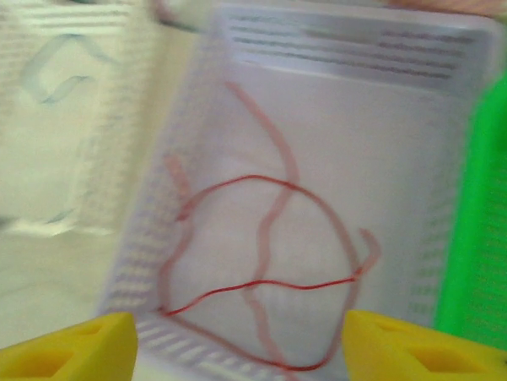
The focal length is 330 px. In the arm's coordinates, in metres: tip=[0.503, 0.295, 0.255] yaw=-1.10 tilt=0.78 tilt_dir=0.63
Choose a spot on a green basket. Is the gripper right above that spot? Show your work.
Green basket: pixel (471, 307)
Going straight down, the gripper lands at: (277, 315)
Gap right in the picture: about 0.166 m
Gap up in the picture: about 0.005 m
Picture right, in the arm's axes = (cos(yaw), sin(yaw)) = (cos(-1.10), sin(-1.10)) = (0.454, -0.891)
Picture up, in the arm's axes = (-sin(yaw), cos(yaw)) = (0.891, 0.454)
Move = gap right * picture right + gap up * picture up = 0.166 * (0.454, -0.891) + 0.005 * (0.891, 0.454) = (0.080, -0.146) m
Goal = tip + move = (0.503, 0.295) + (0.080, -0.146) = (0.583, 0.149) m
Distance to move = sqrt(0.080^2 + (-0.146)^2) = 0.166 m
Lined up (within 0.02 m)? 0.166 >= 0.02, so no
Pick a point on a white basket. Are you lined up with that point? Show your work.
White basket: pixel (370, 96)
Going straight down, the gripper lands at: (277, 315)
Gap right in the picture: about 0.109 m
Gap up in the picture: about 0.219 m
Picture right, in the arm's axes = (cos(yaw), sin(yaw)) = (cos(-1.10), sin(-1.10)) = (0.454, -0.891)
Picture up, in the arm's axes = (-sin(yaw), cos(yaw)) = (0.891, 0.454)
Move = gap right * picture right + gap up * picture up = 0.109 * (0.454, -0.891) + 0.219 * (0.891, 0.454) = (0.245, 0.002) m
Goal = tip + move = (0.503, 0.295) + (0.245, 0.002) = (0.748, 0.297) m
Distance to move = sqrt(0.245^2 + 0.002^2) = 0.245 m
Lined up (within 0.02 m)? 0.245 >= 0.02, so no
